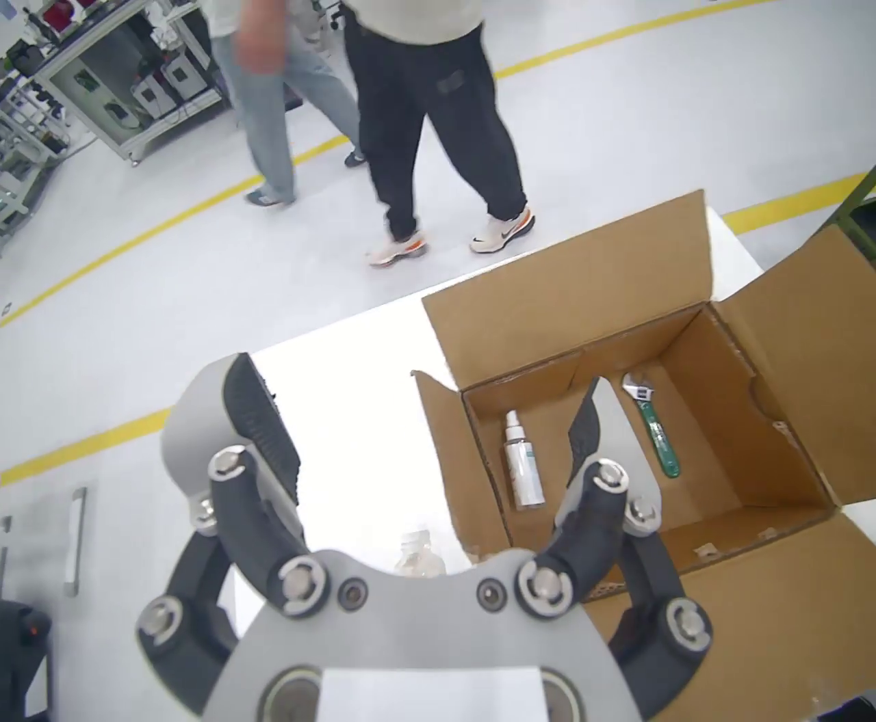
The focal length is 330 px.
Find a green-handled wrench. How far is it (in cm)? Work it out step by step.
Location: (640, 390)
Edge pixels: (632, 375), (679, 473)
Apparent size = √((679 - 632)² + (473 - 375)²) = 109 px
Real size ≈ 13.8 cm
Depth = focal length × real size / apparent size = 330 × 13.8 / 109 = 41.8 cm
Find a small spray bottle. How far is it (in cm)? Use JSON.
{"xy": [518, 450], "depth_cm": 45.2}
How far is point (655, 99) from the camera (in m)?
1.340
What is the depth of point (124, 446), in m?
1.451
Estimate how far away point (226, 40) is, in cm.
104.2
